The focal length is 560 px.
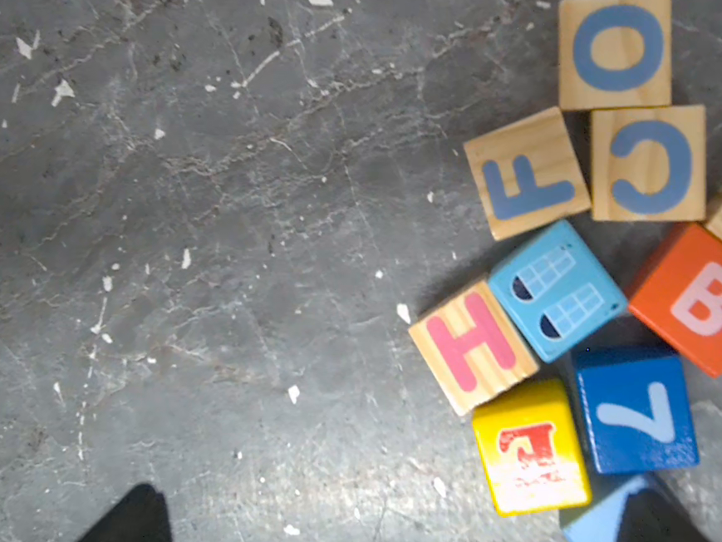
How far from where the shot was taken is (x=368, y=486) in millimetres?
209

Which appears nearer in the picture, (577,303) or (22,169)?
(577,303)

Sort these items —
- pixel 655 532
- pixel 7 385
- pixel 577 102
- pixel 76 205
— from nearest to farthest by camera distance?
pixel 655 532, pixel 577 102, pixel 76 205, pixel 7 385

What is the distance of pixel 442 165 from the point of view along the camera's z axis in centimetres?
18.1

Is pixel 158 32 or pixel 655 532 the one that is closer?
pixel 655 532

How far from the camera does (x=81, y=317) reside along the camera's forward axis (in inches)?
9.31

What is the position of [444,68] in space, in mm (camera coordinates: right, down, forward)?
(27, -63, 176)

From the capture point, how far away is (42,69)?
224 mm

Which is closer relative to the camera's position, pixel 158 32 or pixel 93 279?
pixel 158 32

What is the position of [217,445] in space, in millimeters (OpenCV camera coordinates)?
(-53, 60, 226)

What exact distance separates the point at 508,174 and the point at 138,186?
0.141 m

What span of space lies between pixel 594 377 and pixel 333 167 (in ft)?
0.342

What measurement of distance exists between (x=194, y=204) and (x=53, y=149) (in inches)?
2.60

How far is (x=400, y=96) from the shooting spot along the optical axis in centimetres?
18.2

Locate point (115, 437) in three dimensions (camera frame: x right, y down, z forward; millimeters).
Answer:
(-96, 59, 240)

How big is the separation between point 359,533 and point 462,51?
161 mm

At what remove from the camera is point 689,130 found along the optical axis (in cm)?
14.4

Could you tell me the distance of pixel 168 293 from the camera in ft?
0.729

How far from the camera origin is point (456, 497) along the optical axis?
200 mm

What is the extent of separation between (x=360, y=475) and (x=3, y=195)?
17.8 centimetres

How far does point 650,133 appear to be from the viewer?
0.147 metres

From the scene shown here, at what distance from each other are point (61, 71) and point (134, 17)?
0.038 m

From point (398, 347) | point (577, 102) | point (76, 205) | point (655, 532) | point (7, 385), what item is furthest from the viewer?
point (7, 385)
